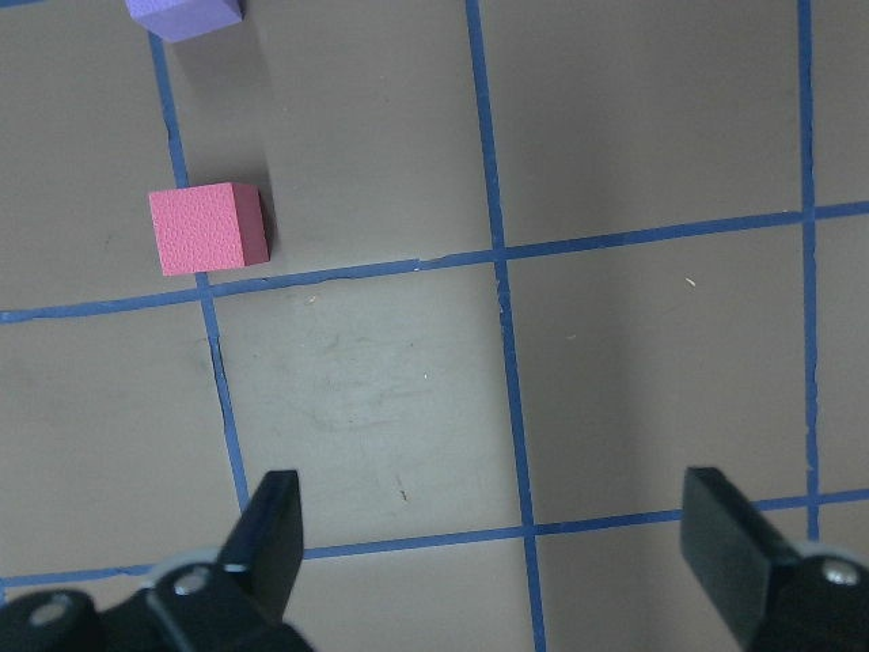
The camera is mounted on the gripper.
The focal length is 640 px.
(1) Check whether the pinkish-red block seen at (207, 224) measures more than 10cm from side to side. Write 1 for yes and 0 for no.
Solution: 0
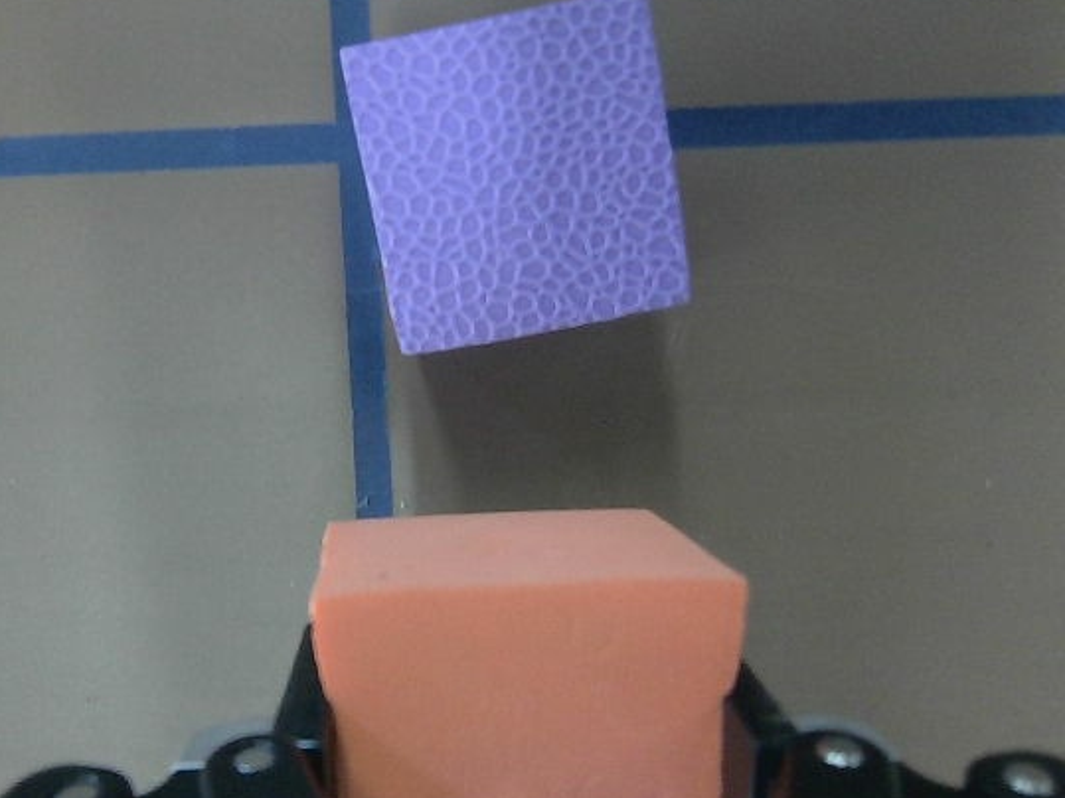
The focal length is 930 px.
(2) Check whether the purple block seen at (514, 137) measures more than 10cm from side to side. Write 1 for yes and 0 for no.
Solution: 0
